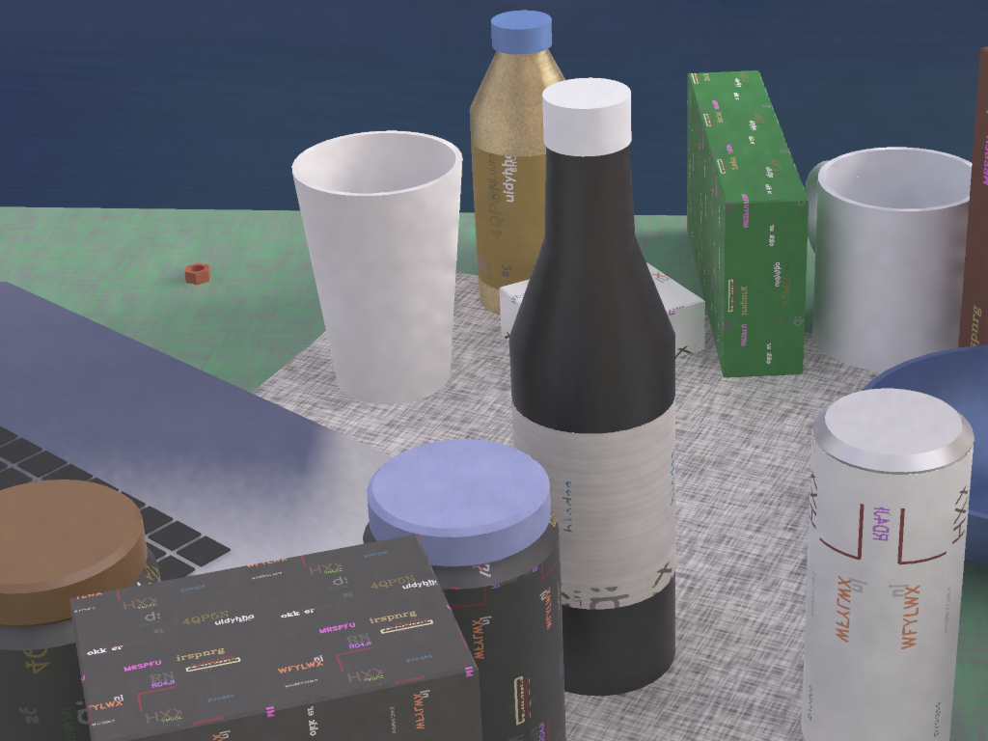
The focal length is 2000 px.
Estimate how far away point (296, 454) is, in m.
0.907
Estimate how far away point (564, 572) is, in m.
0.737
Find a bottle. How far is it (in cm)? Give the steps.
Pixel: (600, 397)
Edge pixels: (592, 78), (592, 695)
Size in the image = 695 − 78 = 617 px
Physical size ≈ 23.5 cm
Distance from the camera = focal length × physical size / size in the image = 2000 × 23.5 / 617 = 76.2 cm
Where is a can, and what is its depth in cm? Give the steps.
Pixel: (885, 566)
Edge pixels: (808, 563), (963, 568)
Size in the image = √((963 − 808)² + (568 − 563)²) = 155 px
Physical size ≈ 5.2 cm
Distance from the camera = focal length × physical size / size in the image = 2000 × 5.2 / 155 = 67.1 cm
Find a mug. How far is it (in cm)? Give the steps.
Pixel: (888, 254)
Edge pixels: (815, 260), (964, 260)
Size in the image = 964 − 815 = 149 px
Physical size ≈ 7.2 cm
Distance from the camera = focal length × physical size / size in the image = 2000 × 7.2 / 149 = 96.6 cm
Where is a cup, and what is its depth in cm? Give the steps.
Pixel: (384, 258)
Edge pixels: (377, 131), (377, 403)
Size in the image = 403 − 131 = 272 px
Physical size ≈ 13.2 cm
Distance from the camera = focal length × physical size / size in the image = 2000 × 13.2 / 272 = 97.1 cm
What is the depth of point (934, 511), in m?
0.655
